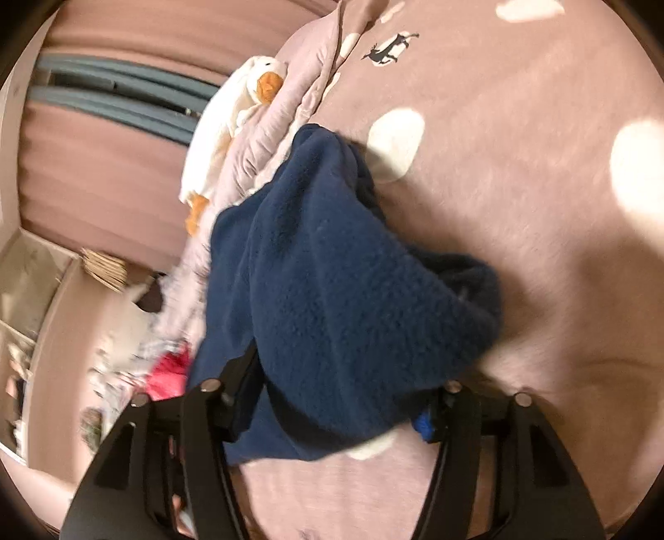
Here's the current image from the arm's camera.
1. Does the photo show a white plush duck? Return a boolean.
True
